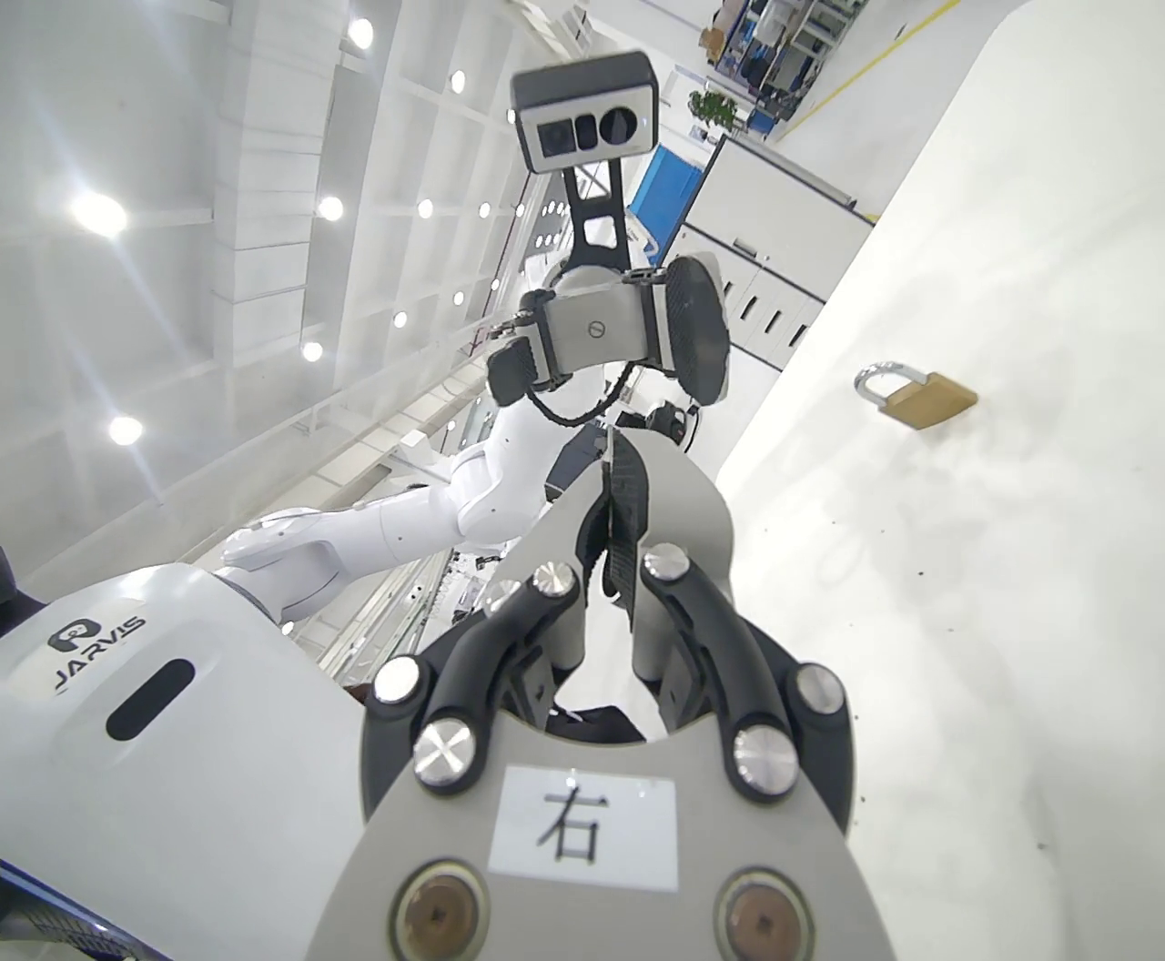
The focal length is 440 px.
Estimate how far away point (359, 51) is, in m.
3.142
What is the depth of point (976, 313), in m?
0.282
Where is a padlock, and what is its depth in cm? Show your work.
Pixel: (919, 399)
Opposite edges: (862, 369), (955, 415)
Size in the image = √((955 − 862)² + (415 − 369)²) = 104 px
Actual size ≈ 6.3 cm
Distance from the camera = focal length × actual size ÷ size in the image = 440 × 6.3 ÷ 104 = 26.7 cm
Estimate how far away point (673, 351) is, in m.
0.217
